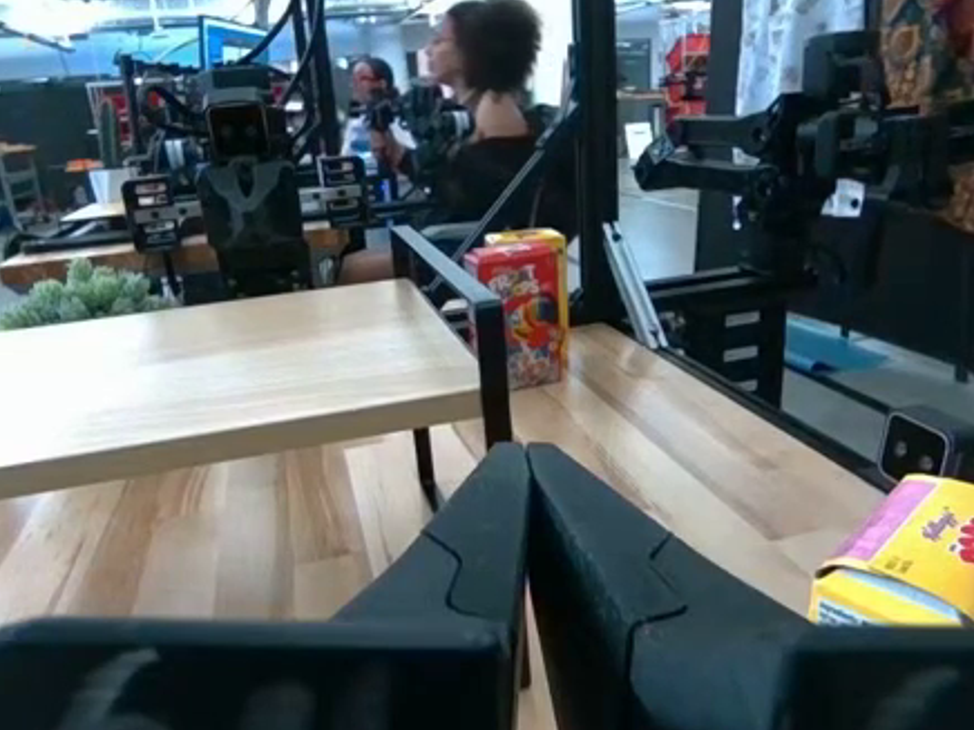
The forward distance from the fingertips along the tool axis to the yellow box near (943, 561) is 6 centimetres.
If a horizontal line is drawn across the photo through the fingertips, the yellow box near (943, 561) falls below it.
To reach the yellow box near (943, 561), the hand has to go right.
